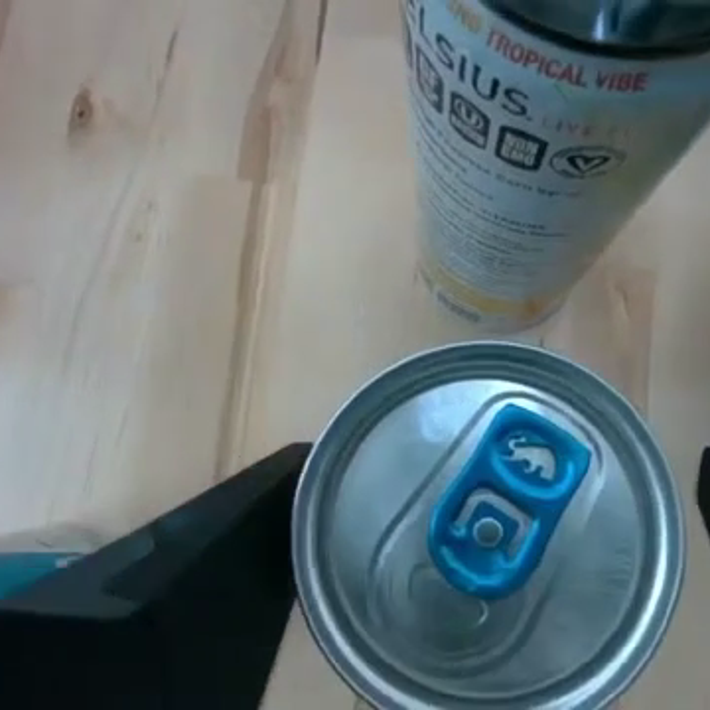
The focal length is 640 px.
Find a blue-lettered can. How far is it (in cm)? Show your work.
Pixel: (492, 549)
Edges: (294, 525), (683, 525)
Apparent span = 683 - 294 = 389 px
True span ~ 5.1 cm
Distance from the camera = focal length * true span / apparent span = 640 * 5.1 / 389 = 8.4 cm
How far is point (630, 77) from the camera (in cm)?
7.3
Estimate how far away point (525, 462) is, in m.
0.085
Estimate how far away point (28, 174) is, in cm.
22.9
